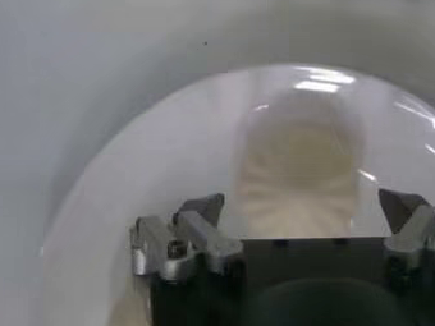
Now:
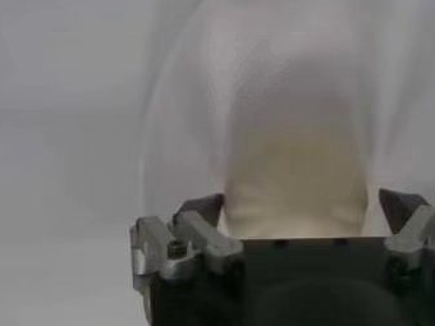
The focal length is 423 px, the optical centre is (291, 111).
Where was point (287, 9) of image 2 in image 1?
[173, 159]
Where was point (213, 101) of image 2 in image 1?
[104, 242]
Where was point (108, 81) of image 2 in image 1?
[12, 220]
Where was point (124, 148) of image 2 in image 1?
[23, 283]
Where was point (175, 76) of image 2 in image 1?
[68, 222]
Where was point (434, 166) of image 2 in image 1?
hidden
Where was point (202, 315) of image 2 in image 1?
on the gripper
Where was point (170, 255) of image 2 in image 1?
on the gripper
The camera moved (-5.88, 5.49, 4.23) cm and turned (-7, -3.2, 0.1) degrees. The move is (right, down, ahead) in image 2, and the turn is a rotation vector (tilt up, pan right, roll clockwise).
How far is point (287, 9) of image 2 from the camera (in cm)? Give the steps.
Match in image 1: (173, 159)
Lens distortion: small
Corrected for the turn = (173, 159) rotated by (7, 3.2, -0.1) degrees = (199, 107)
Shift in y = 107 − 9 = 98 px
Pixels from centre = 107 − 111 = -4 px
Depth = (focal length × move down − pixels from centre × move ahead) / shift = (423 × 5.49 − (-4) × 4.23) / 98 = (2322.27 − (-16.92)) / 98 = 2339.19 / 98 = 23.9 cm
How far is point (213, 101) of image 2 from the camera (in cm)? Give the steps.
Match in image 1: (104, 242)
Lens distortion: small
Corrected for the turn = (104, 242) rotated by (7, 3.2, -0.1) degrees = (137, 185)
Shift in y = 185 − 101 = 84 px
Pixels from centre = 185 − 111 = 74 px
Depth = (focal length × move down − pixels from centre × move ahead) / shift = (423 × 5.49 − 74 × 4.23) / 84 = (2322.27 − 313.02) / 84 = 2009.25 / 84 = 23.9 cm
